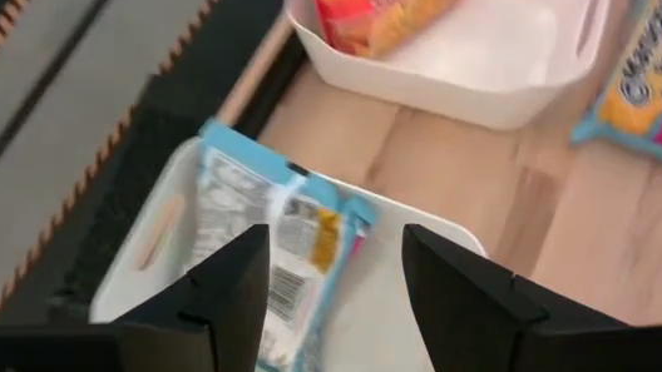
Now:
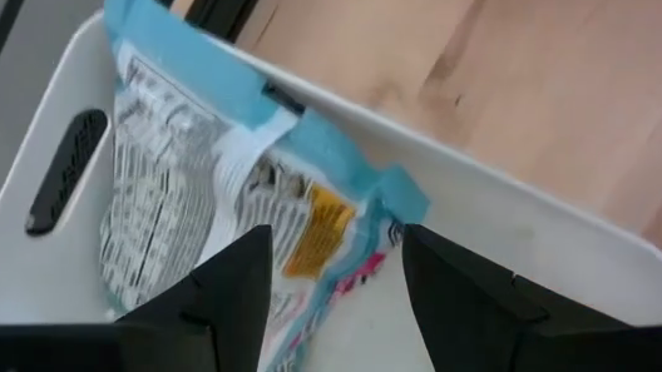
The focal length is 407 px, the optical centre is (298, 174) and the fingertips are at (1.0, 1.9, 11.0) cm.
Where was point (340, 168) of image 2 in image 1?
[330, 198]
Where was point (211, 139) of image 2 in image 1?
[262, 191]
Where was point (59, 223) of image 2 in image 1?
[152, 264]
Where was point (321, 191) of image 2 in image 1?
[322, 211]
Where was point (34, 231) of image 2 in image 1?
[140, 267]
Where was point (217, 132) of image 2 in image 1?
[265, 187]
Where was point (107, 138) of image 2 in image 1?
[185, 212]
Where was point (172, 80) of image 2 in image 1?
[240, 164]
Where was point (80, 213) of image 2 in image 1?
[165, 257]
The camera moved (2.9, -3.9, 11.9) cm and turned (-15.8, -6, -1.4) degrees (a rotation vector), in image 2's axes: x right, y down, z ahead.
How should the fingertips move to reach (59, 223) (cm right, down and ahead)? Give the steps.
In image 1: (152, 264)
Lens distortion: small
Without the rotation = (152, 264) rotated by (15.8, 6, 1.4) degrees = (200, 146)
Parallax in x = 200 − 59 = 141 px
Pixels from centre = 200 − 298 = -98 px
Depth = (focal length × move right − pixels from centre × move ahead) ÷ parallax = (407 × 2.9 − (-98) × 11.9) ÷ 141 = (1180.3 − (-1166.2)) ÷ 141 = 2346.5 ÷ 141 = 16.6 cm
Right of the camera = (x − centre x) × depth ÷ focal length = (59 − 298) × 16.6 ÷ 407 = -9.7 cm
Down from the camera = (y − centre y) × depth ÷ focal length = (223 − 174) × 16.6 ÷ 407 = 2.0 cm
From the fingertips = (right, down, depth) − fingertips = (-9.7, 2.0, 16.6) − (1.0, 1.9, 11.0) = (-10.7, 0.1, 5.6) cm
Between the fingers? no
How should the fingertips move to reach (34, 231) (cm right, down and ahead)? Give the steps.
In image 1: (140, 267)
Lens distortion: small
Without the rotation = (140, 267) rotated by (15.8, 6, 1.4) degrees = (190, 149)
Parallax in x = 190 − 34 = 156 px
Pixels from centre = 190 − 298 = -108 px
Depth = (focal length × move right − pixels from centre × move ahead) ÷ parallax = (407 × 2.9 − (-108) × 11.9) ÷ 156 = (1180.3 − (-1285.2)) ÷ 156 = 2465.5 ÷ 156 = 15.8 cm
Right of the camera ≈ -10.4 cm
Down from the camera ≈ 2.2 cm
From the fingertips = (right, down, depth) − fingertips = (-10.4, 2.2, 15.8) − (1.0, 1.9, 11.0) = (-11.4, 0.3, 4.8) cm
Between the fingers? no
